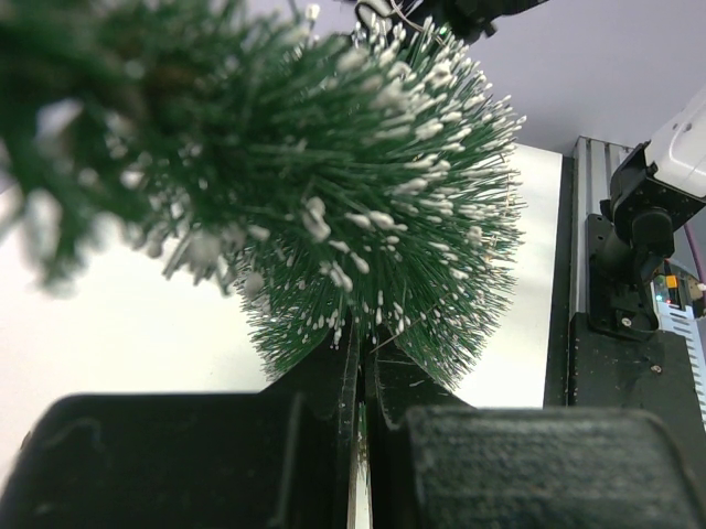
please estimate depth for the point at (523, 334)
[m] 0.457
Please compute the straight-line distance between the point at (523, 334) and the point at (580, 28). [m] 0.468
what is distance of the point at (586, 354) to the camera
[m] 0.439
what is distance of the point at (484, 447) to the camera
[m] 0.031
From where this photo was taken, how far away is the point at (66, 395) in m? 0.388
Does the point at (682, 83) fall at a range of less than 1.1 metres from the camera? yes
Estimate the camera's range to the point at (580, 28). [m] 0.614
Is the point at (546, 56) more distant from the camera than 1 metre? no
